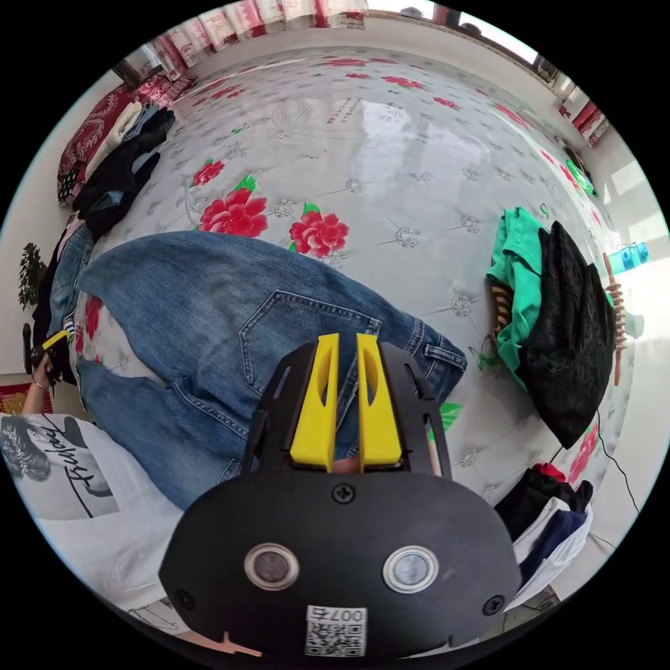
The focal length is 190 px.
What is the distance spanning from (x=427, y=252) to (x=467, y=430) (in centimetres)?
25.1

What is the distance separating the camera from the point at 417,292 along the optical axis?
23.2 cm

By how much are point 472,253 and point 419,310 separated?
0.424 feet

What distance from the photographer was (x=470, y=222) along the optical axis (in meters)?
0.23

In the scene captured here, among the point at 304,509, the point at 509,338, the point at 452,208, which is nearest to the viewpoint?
the point at 304,509

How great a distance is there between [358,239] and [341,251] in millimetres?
28

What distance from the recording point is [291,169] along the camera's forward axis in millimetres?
247

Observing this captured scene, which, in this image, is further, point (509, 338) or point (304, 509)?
point (509, 338)

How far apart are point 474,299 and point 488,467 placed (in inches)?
10.31

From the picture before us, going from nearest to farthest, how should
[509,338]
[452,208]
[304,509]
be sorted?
[304,509], [509,338], [452,208]

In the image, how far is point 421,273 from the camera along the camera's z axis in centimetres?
23.2

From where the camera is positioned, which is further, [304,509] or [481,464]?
[481,464]

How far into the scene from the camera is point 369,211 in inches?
9.35

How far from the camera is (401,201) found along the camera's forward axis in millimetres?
235

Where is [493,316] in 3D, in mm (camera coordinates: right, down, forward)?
(221, -38, 223)

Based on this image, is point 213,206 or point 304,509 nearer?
point 304,509

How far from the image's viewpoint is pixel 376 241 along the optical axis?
236 mm

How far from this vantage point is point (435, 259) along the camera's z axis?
9.09 inches

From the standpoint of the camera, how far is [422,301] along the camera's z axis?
231 mm

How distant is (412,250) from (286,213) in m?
0.19

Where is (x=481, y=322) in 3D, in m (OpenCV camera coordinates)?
(0.200, -0.028, 0.225)

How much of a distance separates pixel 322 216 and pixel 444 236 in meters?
0.17

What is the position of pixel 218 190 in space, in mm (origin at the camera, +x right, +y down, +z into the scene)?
(-214, -278, 255)
